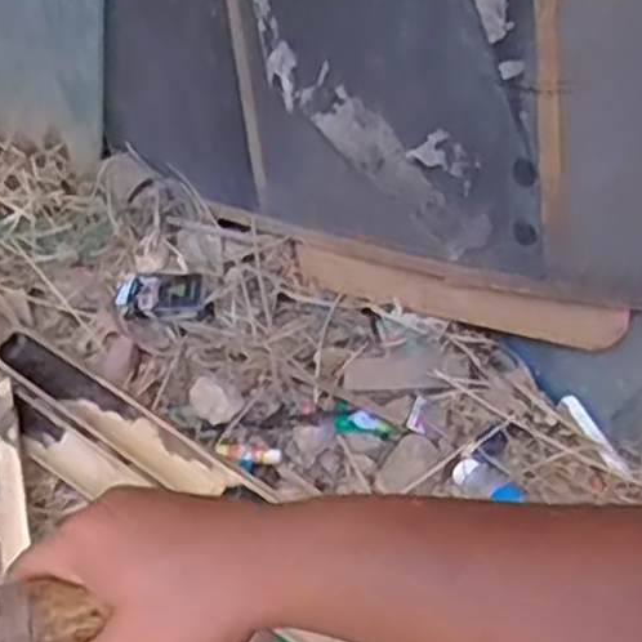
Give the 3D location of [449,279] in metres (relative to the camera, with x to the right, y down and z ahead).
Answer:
(0.143, -0.043, 1.091)

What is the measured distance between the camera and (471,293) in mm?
1082

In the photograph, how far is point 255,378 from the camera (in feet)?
3.725

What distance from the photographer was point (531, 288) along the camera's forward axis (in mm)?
1025

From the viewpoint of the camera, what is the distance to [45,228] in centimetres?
136.8

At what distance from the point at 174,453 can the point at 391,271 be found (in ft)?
1.074

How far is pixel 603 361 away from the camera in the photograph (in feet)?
3.352

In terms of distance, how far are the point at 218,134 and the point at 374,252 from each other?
11.11 inches

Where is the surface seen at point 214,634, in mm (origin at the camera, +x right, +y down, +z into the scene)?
(-43, 125, 370)

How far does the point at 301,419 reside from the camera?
3.624 ft

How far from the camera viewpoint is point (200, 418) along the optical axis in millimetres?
1124

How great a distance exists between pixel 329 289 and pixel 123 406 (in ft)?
0.974

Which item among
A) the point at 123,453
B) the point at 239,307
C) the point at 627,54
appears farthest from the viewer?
the point at 239,307

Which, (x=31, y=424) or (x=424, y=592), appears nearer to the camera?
(x=424, y=592)

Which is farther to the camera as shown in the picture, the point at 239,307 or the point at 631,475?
the point at 239,307

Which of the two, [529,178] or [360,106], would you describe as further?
[360,106]

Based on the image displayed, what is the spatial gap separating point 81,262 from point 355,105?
453 mm

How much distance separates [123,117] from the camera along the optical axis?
143.6cm

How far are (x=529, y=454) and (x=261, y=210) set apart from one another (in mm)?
496

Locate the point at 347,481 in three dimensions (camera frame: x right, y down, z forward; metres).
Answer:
(0.029, 0.176, 1.039)

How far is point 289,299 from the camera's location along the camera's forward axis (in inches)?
48.62

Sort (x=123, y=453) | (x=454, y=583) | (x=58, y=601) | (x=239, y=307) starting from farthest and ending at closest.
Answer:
(x=239, y=307)
(x=123, y=453)
(x=58, y=601)
(x=454, y=583)

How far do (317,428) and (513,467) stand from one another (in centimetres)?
22.6
